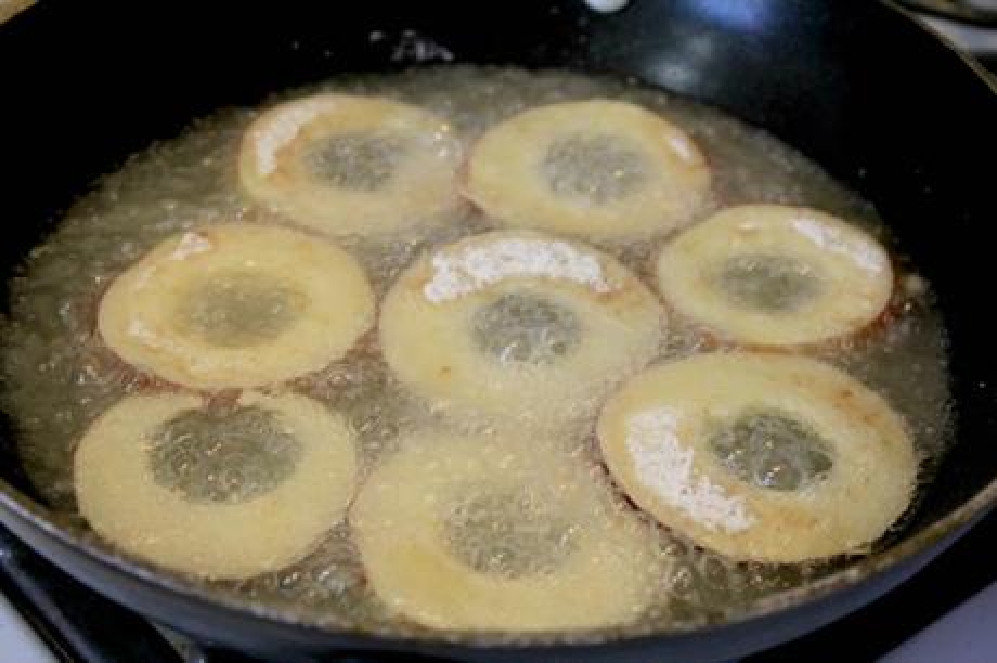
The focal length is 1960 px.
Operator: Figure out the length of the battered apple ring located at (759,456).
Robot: 7.4 cm
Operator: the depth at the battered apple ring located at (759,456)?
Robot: 45.3 cm
